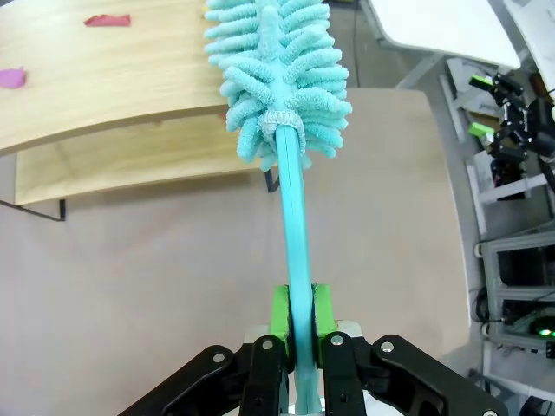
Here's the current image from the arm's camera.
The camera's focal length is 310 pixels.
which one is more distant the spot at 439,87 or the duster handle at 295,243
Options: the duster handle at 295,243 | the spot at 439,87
the spot at 439,87
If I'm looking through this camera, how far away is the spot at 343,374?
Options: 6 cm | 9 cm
9 cm
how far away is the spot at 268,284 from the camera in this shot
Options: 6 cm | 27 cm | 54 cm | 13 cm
54 cm
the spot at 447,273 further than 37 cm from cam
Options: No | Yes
Yes
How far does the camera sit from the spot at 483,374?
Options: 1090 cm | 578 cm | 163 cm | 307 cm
163 cm
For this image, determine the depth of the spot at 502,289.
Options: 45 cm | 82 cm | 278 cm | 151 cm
151 cm
